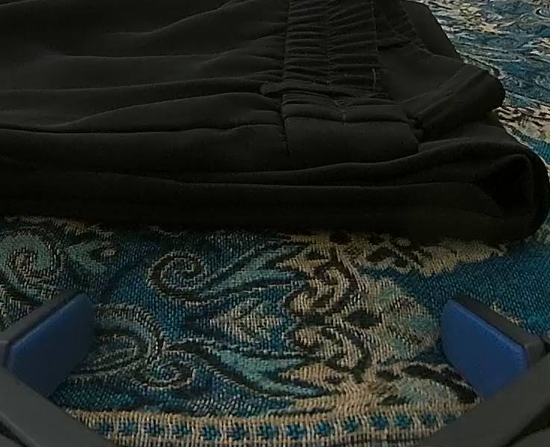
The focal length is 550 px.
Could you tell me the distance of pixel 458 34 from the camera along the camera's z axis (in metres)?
0.370

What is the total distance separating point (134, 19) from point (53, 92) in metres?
0.102

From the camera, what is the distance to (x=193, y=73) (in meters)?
0.247

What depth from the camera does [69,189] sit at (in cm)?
17.6

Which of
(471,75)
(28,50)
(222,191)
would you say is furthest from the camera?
(28,50)

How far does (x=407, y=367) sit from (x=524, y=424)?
77mm

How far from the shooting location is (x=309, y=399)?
0.418ft

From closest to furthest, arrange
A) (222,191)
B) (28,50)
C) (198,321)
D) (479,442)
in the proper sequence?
1. (479,442)
2. (198,321)
3. (222,191)
4. (28,50)

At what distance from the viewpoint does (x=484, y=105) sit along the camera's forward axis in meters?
0.230

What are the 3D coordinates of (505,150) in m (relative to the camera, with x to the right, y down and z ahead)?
(0.076, -0.023, 0.173)

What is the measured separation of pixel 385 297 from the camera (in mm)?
162

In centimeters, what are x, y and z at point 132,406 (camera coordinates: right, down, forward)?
(-3.4, 4.4, 12.6)

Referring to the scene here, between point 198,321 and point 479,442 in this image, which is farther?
point 198,321

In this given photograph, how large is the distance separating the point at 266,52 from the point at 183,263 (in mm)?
132

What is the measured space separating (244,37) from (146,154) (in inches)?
4.89

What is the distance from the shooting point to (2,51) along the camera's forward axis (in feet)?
0.870

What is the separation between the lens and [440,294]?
0.538 ft

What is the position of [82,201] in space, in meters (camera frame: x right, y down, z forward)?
(-0.063, -0.006, 0.178)

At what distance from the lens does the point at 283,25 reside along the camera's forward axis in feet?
0.901

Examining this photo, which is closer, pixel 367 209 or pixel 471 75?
pixel 367 209

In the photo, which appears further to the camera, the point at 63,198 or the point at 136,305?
the point at 63,198

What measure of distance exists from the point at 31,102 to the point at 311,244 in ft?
0.428
